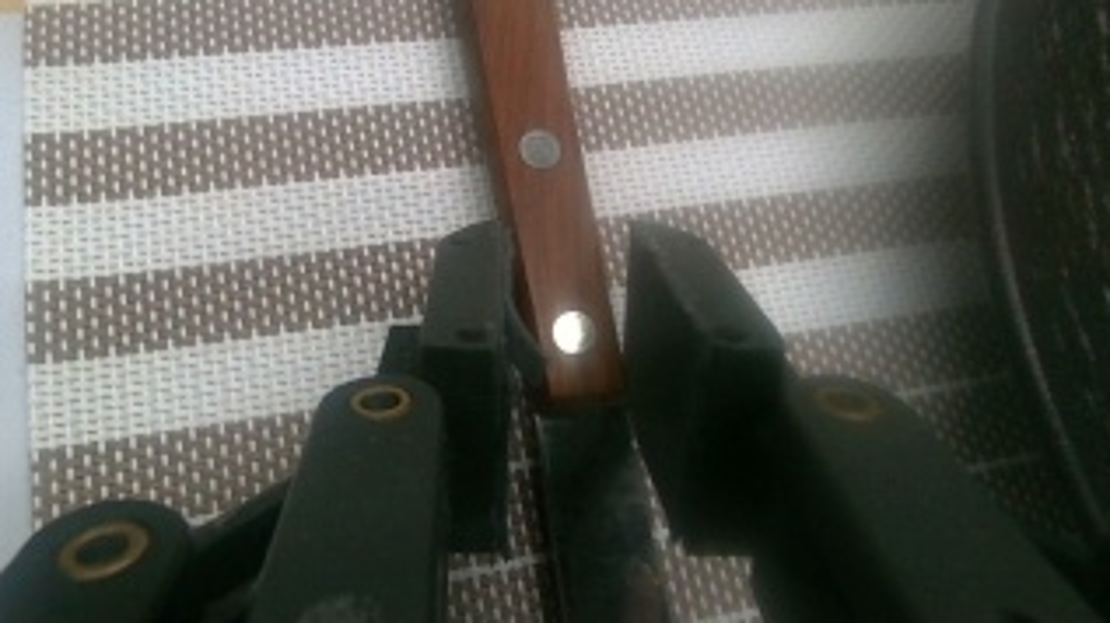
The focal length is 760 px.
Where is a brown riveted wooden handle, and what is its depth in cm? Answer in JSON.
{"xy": [558, 197], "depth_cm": 10.0}
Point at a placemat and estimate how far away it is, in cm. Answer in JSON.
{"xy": [257, 169], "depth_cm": 11.3}
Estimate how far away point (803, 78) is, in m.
0.131
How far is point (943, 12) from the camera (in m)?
0.140
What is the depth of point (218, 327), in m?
0.105
